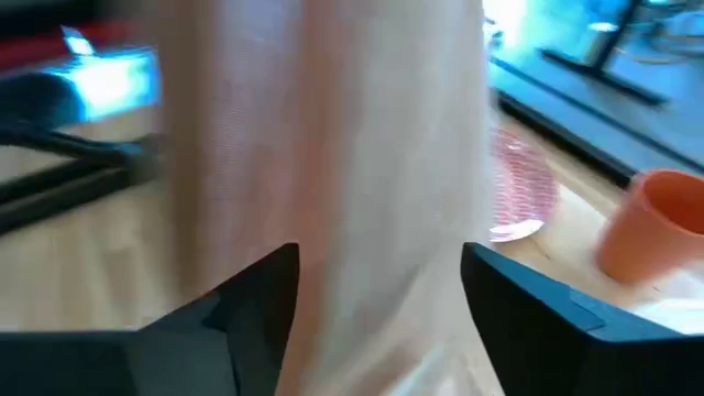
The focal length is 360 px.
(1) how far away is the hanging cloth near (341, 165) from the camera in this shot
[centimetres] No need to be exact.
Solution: It's 13 centimetres away.
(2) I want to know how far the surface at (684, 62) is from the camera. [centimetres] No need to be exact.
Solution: About 215 centimetres from the camera.
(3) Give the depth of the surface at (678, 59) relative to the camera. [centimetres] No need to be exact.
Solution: Depth: 216 centimetres.
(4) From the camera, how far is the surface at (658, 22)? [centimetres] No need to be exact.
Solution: 227 centimetres.
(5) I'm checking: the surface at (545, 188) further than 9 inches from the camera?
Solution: yes
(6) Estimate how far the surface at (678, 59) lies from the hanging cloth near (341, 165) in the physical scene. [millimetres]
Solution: The distance is about 2969 millimetres.
